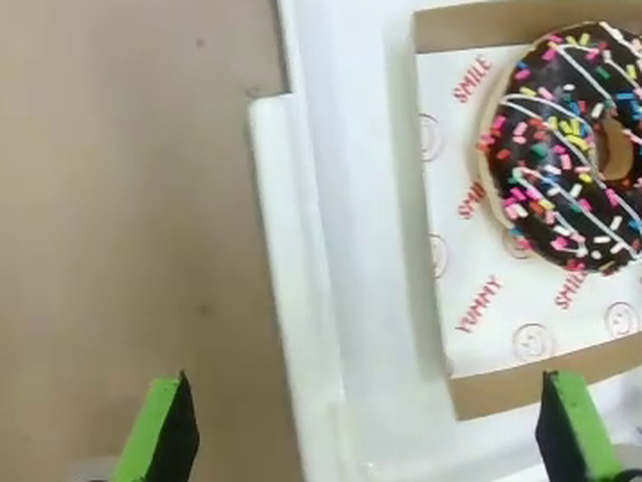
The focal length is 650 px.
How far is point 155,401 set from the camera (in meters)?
0.129

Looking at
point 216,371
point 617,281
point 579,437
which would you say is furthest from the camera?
point 617,281

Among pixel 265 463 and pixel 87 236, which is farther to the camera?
pixel 265 463

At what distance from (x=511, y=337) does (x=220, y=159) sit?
13.4 cm

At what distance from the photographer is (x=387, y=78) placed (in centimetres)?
22.9

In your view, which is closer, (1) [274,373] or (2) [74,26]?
(2) [74,26]

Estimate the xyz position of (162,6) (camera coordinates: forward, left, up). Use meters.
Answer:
(0.213, 0.056, 0.082)

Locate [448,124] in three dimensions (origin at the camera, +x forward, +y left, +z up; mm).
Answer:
(235, -47, 43)

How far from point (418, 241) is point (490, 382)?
0.061 metres

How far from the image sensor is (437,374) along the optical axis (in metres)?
0.252

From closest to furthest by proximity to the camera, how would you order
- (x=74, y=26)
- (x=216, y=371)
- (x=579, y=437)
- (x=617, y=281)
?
(x=579, y=437) < (x=74, y=26) < (x=216, y=371) < (x=617, y=281)

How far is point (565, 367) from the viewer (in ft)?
0.794

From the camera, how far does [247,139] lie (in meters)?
0.227

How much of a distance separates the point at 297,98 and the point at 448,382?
0.120 m

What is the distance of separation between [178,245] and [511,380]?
0.134 metres

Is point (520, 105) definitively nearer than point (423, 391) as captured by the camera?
Yes

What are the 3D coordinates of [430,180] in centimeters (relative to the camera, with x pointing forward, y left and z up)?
(23.6, -4.0, 2.2)

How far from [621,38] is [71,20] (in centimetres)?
19.8

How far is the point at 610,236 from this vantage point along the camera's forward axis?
216 mm

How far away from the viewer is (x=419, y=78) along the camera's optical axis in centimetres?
22.9

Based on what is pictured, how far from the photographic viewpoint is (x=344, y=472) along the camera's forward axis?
0.226 meters

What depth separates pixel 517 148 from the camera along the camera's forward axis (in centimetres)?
21.0

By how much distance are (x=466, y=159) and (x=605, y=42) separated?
6.8cm
